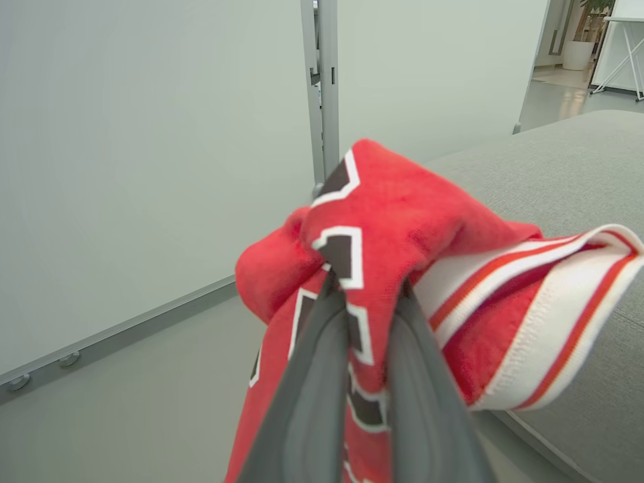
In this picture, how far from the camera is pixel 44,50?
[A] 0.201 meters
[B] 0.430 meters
[B] 0.430 meters
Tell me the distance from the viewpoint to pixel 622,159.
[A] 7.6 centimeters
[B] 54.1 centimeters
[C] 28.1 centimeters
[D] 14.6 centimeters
[B] 54.1 centimeters
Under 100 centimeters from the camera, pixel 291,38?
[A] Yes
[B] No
[A] Yes
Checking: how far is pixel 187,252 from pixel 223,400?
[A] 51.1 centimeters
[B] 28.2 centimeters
[B] 28.2 centimeters
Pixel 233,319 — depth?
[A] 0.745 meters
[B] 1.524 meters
[A] 0.745 meters
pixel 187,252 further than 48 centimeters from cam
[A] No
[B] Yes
[B] Yes
